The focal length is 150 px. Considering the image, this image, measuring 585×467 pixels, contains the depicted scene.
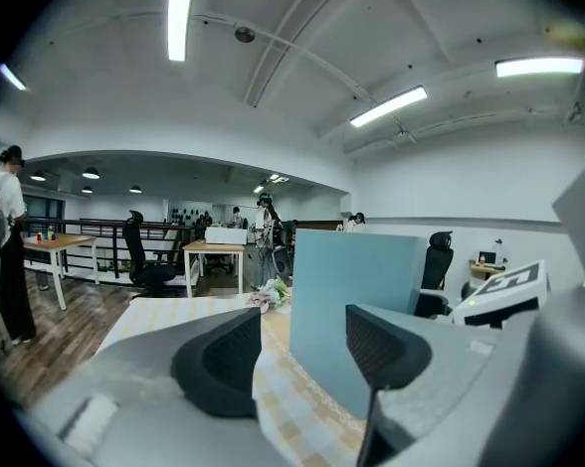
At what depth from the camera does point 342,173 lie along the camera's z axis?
3392mm

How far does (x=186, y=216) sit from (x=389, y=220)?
7231 millimetres

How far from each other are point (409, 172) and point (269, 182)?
4322mm

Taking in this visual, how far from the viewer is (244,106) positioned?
2.242 metres

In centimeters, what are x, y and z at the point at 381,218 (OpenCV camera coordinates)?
(196.8, -34.5, 300.8)

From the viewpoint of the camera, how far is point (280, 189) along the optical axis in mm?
6851

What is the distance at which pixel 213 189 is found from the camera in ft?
18.004

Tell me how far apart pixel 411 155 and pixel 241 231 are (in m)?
3.493

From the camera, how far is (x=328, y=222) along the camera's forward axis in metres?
4.347

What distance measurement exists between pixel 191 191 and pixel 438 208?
723.0 cm

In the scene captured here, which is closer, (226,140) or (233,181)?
(226,140)

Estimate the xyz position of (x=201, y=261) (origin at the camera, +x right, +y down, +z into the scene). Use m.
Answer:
(-1.784, 0.552, 2.711)

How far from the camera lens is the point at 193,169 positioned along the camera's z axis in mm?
5087

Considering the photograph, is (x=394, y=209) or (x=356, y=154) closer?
(x=394, y=209)

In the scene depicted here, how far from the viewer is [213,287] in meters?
2.275

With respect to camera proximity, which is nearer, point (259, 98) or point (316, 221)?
point (259, 98)

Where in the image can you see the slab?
[353, 292]

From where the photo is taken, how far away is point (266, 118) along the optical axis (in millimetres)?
2472
